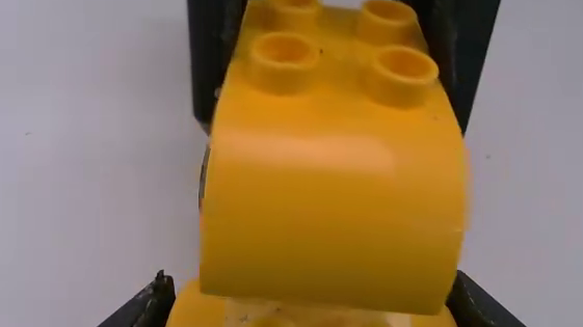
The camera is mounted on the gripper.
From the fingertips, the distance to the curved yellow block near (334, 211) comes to 5.1 cm.
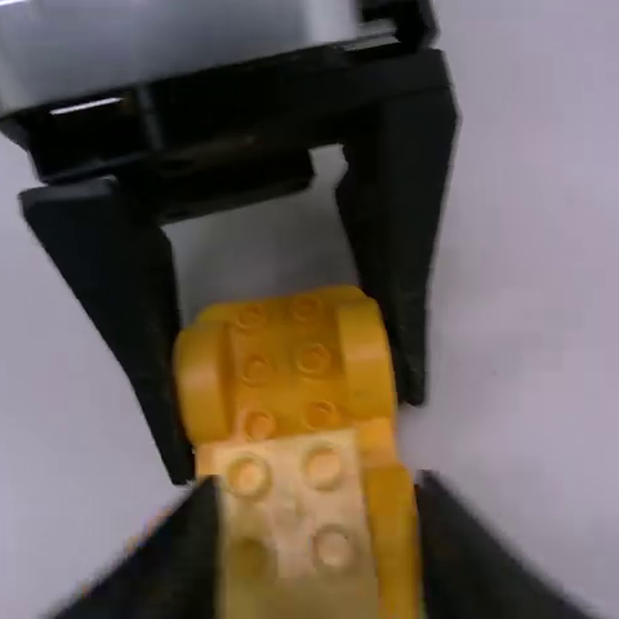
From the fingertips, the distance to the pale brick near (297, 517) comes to 1.1 cm.
